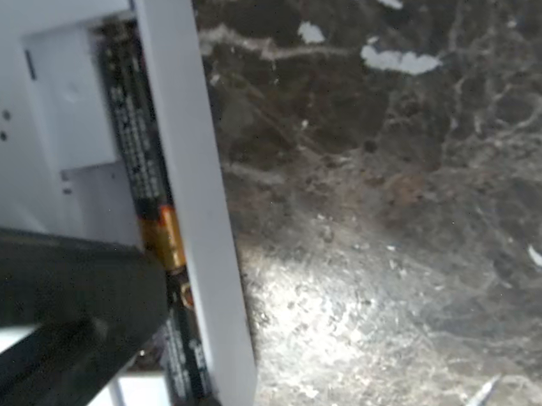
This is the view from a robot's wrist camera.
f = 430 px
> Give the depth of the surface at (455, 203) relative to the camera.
0.124 metres
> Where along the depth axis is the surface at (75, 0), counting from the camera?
0.067 metres
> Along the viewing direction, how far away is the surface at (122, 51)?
0.073 metres
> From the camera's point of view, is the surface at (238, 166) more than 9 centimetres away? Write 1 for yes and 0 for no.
1
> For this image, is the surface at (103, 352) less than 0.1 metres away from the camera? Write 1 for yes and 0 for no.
1
